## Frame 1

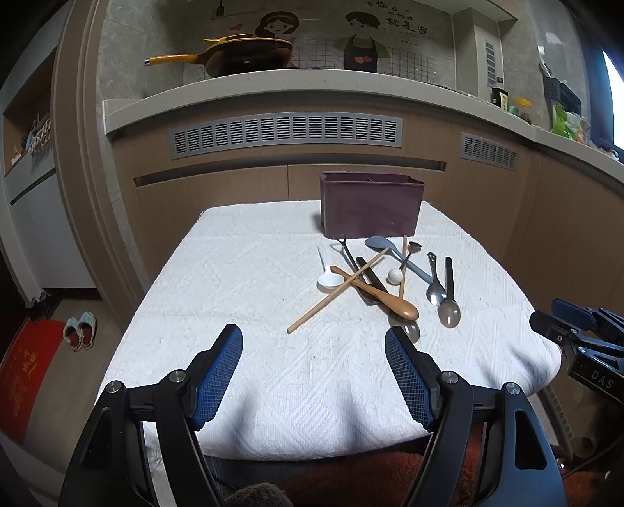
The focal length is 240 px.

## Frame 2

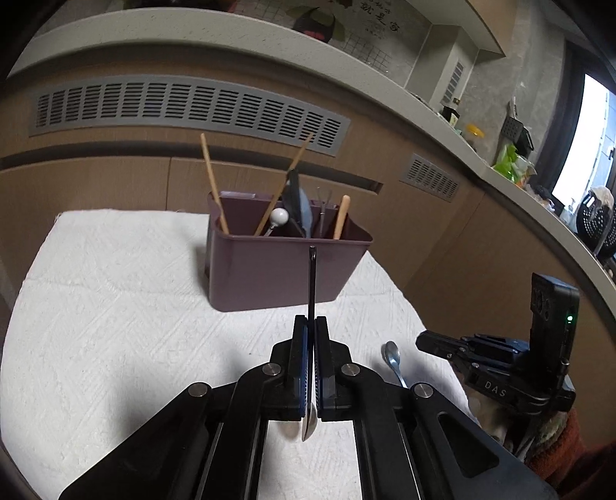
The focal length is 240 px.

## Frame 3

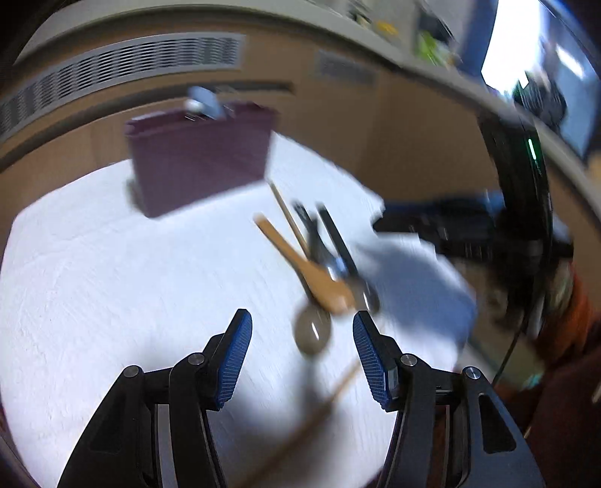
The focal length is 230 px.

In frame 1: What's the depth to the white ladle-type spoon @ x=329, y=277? Around 33 centimeters
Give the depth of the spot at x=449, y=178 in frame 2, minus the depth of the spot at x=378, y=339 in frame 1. 35 centimeters
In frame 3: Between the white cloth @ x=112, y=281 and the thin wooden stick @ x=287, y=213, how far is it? Around 21 centimeters
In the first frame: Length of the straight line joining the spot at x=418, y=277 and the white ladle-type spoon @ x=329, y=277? Around 13 centimeters
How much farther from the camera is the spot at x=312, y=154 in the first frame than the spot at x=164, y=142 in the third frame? 37 centimeters
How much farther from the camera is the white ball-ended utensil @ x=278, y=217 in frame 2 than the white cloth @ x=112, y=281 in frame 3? 11 centimeters
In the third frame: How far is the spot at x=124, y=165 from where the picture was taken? Around 29 centimeters
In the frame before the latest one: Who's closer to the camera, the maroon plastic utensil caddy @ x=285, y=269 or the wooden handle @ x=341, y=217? The maroon plastic utensil caddy
